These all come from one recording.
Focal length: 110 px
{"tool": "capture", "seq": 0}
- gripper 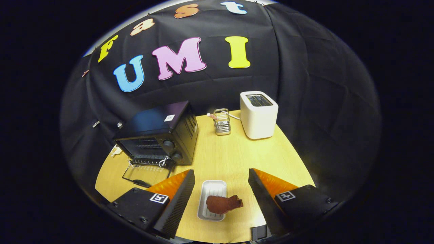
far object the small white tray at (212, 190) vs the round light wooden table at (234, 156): The round light wooden table.
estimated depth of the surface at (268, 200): 67mm.
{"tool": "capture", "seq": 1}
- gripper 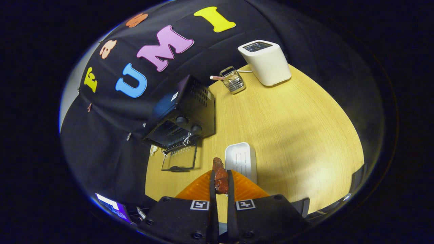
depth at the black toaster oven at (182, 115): 315mm.
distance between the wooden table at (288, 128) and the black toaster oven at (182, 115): 303mm.
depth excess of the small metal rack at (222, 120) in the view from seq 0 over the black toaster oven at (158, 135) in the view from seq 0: 231mm.
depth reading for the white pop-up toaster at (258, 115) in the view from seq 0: 381mm.
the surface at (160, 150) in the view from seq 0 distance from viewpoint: 422mm.
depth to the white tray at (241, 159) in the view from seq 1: 264mm.
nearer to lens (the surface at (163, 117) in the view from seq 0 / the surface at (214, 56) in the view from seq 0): The surface at (163, 117) in the view from seq 0.
